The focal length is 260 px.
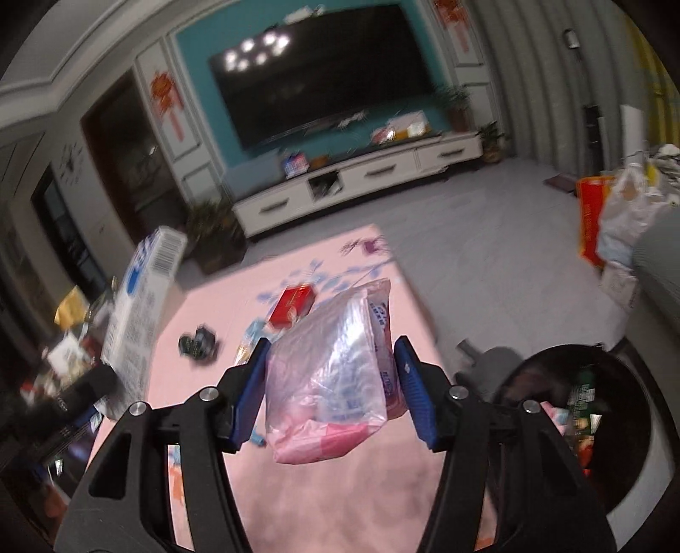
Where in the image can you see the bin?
(600, 408)

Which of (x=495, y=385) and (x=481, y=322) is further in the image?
(x=481, y=322)

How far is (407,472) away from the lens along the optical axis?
189 millimetres

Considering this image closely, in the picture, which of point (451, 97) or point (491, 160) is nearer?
point (451, 97)

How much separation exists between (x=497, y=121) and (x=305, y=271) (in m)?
2.504

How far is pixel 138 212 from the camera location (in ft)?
7.708

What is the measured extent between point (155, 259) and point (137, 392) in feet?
0.282

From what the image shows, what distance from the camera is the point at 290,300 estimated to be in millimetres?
445

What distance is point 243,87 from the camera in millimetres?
1567

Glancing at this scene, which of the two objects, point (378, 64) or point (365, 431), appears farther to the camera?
point (378, 64)

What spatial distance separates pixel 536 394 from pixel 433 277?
2.685 ft

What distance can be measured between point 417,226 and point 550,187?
108.8 centimetres

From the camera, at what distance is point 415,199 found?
172.1 cm

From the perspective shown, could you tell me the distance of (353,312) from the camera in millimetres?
91

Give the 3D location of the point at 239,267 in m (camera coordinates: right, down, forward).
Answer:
(-0.710, -0.061, 1.808)

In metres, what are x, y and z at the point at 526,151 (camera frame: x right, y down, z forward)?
(1.771, -1.164, 1.764)

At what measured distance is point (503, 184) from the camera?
1.528 meters

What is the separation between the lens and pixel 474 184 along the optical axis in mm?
1650

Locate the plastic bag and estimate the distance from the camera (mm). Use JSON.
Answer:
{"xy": [336, 366], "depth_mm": 85}
